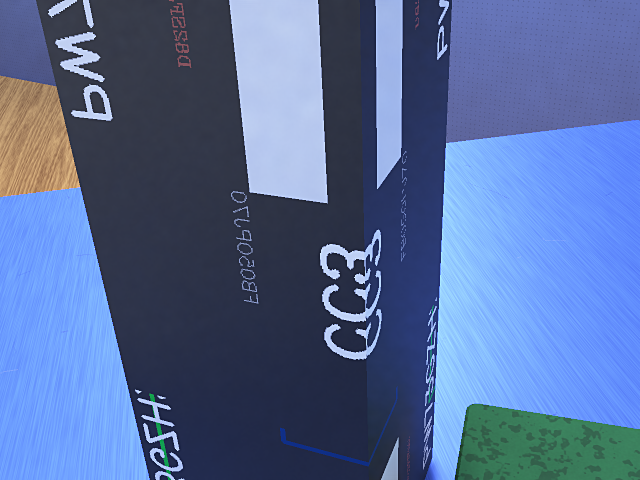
Quick one: point 374,301 or point 57,141, which is farther out from the camera?
[a] point 374,301
[b] point 57,141
[b]

Is point 625,110 nearer to the point the photo was taken from than point 56,385?
[a] No
[b] Yes
[a]

Is it more than 24 cm from the camera to point 378,439?
[a] No
[b] Yes
[a]

how far between point 374,301 and point 625,110
[a] 124 cm
[b] 381 cm
[c] 669 cm
[d] 217 cm
[d]

What's the as-the-crow-flies distance from point 56,385 to point 249,479?
[a] 15 cm
[b] 22 cm
[a]

What's the distance from my viewpoint to point 186,291?
[a] 17 cm
[b] 26 cm
[c] 11 cm
[a]

How much is the distance from point 57,141 to point 378,439?
[a] 421 cm
[b] 286 cm
[b]

What is the distance between the camera and point 249,479?
[a] 19 cm
[b] 11 cm
[a]

